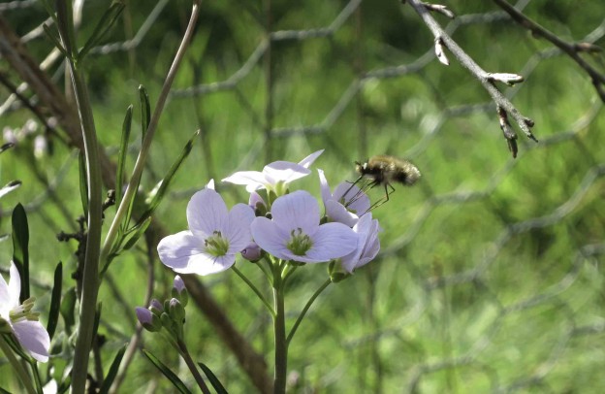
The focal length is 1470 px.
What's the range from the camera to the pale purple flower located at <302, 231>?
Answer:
around 237 millimeters
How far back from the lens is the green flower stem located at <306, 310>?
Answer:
around 233 millimeters
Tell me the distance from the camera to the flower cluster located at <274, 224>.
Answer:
around 231 millimeters
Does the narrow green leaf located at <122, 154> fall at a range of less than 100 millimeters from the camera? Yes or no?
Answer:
no
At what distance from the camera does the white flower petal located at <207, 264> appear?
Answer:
around 230 millimeters
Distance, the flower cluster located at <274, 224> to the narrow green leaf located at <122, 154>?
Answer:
around 27 millimeters
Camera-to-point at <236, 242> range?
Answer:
around 235 millimeters
